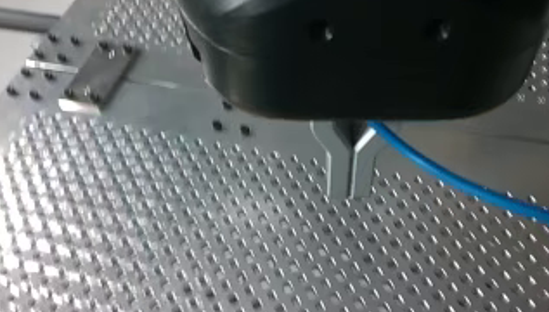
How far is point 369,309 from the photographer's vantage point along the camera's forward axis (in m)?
0.41

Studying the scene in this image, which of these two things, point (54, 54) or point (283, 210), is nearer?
point (283, 210)

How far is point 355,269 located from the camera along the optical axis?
0.44m

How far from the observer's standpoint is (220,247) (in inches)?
18.11

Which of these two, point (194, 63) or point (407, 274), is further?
point (194, 63)

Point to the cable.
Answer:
[525,205]

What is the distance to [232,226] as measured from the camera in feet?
1.55

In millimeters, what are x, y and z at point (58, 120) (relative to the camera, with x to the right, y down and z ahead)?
(-226, -37, 571)

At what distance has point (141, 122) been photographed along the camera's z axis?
1.832 ft

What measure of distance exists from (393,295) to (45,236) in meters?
0.31

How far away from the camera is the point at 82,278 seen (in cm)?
45.6

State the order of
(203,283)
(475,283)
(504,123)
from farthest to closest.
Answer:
(504,123)
(203,283)
(475,283)

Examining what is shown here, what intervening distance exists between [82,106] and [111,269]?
0.20 m

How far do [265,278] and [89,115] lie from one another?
0.27 m

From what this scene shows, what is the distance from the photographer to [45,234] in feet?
1.60

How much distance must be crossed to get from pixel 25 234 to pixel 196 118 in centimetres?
19.1

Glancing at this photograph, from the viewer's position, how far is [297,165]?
1.658 feet

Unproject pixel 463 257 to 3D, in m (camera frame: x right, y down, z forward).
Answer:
(0.159, 0.086, 0.435)
